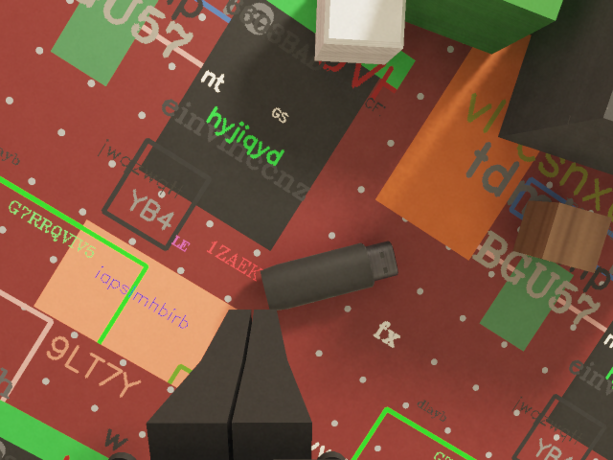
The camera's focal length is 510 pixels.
1. Give the depth of the plug @ <328, 274> relative to the camera.
Around 172 mm.
2. Give the depth of point <441, 312> relative to the camera.
Around 191 mm.
3. Give the depth of the block @ <359, 31> relative to the camera.
Around 154 mm.
4. Give the depth of point <565, 274> relative to the camera.
Around 195 mm.
5. Give the depth of point <386, 304> relative to the camera.
Around 189 mm.
6. Give the depth of point <384, 334> relative to the camera.
Around 190 mm.
7. Depth reading at point <404, 277>?
Around 189 mm.
